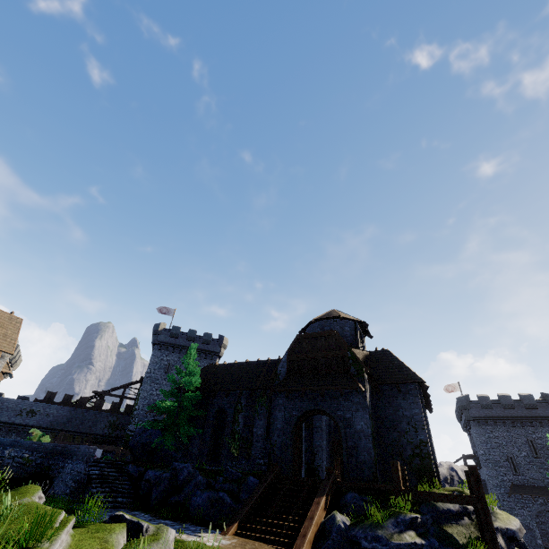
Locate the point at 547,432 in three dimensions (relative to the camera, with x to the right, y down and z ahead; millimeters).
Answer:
(36056, 21174, 38057)

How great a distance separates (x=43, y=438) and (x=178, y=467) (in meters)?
11.5

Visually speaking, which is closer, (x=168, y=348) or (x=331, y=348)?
(x=331, y=348)

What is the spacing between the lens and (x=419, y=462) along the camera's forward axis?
16.8 meters

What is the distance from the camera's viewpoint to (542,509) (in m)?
34.4

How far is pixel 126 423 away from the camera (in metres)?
38.4

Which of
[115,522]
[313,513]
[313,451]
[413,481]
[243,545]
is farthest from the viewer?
[313,451]

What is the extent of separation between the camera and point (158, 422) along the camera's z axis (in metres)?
23.2

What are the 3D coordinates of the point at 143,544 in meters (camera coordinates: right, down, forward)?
(-3.40, 7.09, 7.24)

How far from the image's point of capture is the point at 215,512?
12658mm

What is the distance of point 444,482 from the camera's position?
67.3 feet

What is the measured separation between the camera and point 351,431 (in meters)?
16.6

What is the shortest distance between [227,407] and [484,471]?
38.6m

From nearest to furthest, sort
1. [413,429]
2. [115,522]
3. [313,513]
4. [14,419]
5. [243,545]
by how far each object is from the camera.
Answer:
1. [115,522]
2. [243,545]
3. [313,513]
4. [413,429]
5. [14,419]

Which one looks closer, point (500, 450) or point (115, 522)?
point (115, 522)

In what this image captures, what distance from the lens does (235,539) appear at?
1028 centimetres

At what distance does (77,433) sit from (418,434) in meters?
40.0

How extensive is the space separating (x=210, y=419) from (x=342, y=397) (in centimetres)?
1253

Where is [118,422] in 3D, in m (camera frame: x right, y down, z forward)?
(-21.13, 20.39, 38.07)

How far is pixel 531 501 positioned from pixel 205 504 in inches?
1762

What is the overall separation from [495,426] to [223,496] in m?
44.8

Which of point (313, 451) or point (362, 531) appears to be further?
point (313, 451)

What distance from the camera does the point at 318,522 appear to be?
1095 centimetres
